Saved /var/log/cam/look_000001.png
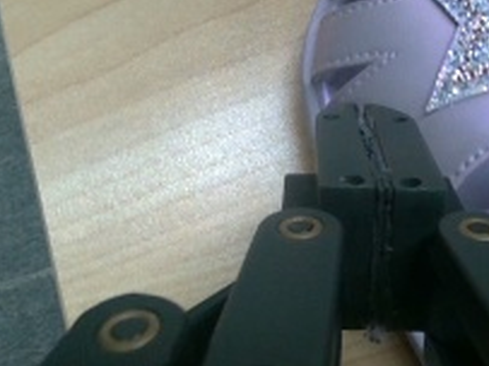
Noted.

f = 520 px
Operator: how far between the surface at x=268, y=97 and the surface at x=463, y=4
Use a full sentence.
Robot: The vector from the surface at x=268, y=97 to the surface at x=463, y=4 has a length of 0.056 m.
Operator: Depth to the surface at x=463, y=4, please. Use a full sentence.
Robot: The range from the camera to the surface at x=463, y=4 is 0.101 m.
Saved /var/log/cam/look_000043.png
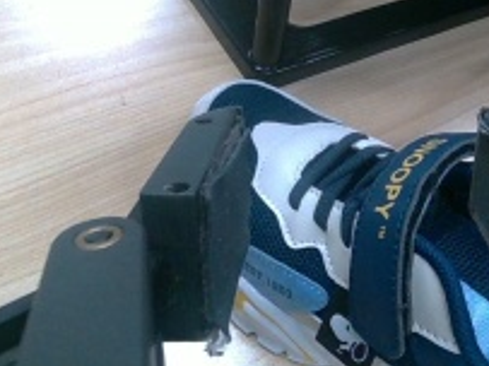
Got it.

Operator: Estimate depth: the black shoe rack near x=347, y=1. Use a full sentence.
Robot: From the viewpoint of this photo, the black shoe rack near x=347, y=1 is 0.347 m away.
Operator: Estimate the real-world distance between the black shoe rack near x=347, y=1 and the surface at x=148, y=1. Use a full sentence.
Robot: The vector from the black shoe rack near x=347, y=1 to the surface at x=148, y=1 has a length of 0.131 m.
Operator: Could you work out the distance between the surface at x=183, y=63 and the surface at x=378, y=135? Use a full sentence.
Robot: The surface at x=378, y=135 lies at a distance from the surface at x=183, y=63 of about 0.118 m.
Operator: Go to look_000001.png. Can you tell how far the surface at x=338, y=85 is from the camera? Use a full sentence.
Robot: Measured from the camera, the surface at x=338, y=85 is 0.120 m away.
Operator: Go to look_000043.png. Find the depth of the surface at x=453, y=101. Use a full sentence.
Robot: Looking through the camera, the surface at x=453, y=101 is about 0.304 m away.
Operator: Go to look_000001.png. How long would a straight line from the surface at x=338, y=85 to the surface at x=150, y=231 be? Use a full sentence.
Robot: The actual distance between the surface at x=338, y=85 and the surface at x=150, y=231 is close to 0.057 m.
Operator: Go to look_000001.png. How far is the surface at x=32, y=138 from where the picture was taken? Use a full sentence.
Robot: Looking through the camera, the surface at x=32, y=138 is about 0.136 m away.
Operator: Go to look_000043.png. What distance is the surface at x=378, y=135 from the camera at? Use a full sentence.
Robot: Seen from the camera, the surface at x=378, y=135 lies at a depth of 0.285 m.
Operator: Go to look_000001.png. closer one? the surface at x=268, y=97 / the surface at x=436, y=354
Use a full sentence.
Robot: Between the surface at x=268, y=97 and the surface at x=436, y=354, the lens is nearest to the surface at x=436, y=354.
